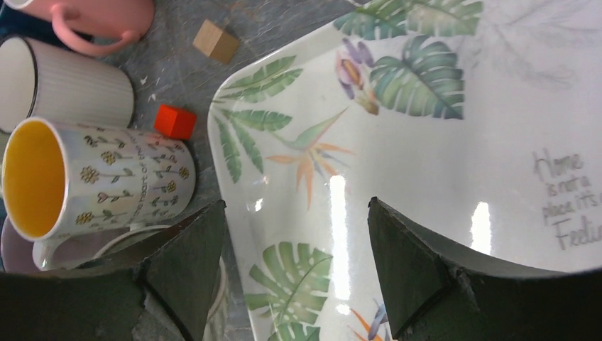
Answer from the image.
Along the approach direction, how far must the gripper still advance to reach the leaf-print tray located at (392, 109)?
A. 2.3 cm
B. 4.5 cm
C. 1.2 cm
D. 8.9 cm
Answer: D
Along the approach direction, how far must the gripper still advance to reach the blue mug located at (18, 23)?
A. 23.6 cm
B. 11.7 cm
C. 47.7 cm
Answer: A
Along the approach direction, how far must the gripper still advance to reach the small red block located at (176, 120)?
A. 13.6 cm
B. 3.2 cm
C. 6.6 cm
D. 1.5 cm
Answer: A
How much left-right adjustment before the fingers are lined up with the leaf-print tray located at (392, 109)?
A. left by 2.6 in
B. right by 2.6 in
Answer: B
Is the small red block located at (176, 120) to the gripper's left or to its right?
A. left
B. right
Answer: A
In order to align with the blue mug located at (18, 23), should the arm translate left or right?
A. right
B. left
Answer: B
